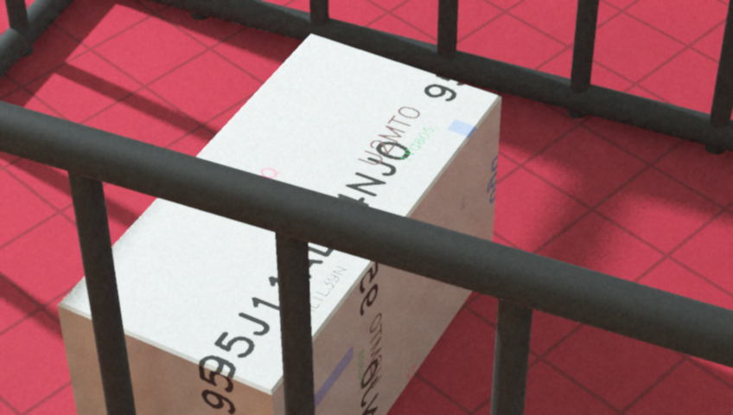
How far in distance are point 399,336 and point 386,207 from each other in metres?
0.044

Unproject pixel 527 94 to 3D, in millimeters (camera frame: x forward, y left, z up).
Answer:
(604, -56, 39)

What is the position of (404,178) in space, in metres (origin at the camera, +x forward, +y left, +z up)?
(0.477, -0.011, 0.008)

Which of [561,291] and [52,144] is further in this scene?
[52,144]

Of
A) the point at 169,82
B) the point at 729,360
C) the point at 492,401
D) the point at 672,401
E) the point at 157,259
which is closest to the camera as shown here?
the point at 729,360

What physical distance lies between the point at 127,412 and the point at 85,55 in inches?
9.35

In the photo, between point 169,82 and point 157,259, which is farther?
point 169,82

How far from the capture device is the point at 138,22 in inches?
25.47

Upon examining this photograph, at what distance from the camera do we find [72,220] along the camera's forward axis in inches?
22.34

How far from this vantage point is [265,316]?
43.9cm

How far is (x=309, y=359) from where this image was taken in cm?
38.3

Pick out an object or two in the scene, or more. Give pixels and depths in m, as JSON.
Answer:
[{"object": "box", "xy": [227, 267], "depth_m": 0.452}]

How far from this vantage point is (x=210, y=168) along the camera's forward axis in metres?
0.358

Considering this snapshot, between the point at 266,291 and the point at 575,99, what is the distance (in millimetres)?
190

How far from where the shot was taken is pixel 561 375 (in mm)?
517

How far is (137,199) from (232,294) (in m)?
0.139

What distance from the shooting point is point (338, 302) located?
1.451 ft

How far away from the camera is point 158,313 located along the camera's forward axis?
44.0 centimetres
